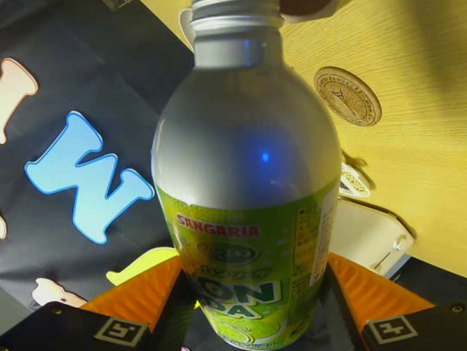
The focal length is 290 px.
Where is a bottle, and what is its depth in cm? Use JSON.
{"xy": [247, 165], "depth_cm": 7.4}
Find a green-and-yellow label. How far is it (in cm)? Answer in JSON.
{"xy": [251, 251], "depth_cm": 8.4}
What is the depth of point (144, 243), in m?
0.712
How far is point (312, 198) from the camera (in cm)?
8.3
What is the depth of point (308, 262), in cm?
9.6
